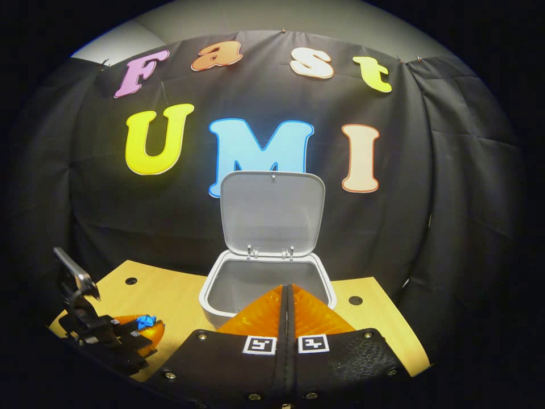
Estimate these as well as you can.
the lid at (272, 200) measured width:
19.6 cm.
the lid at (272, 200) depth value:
33.7 cm.
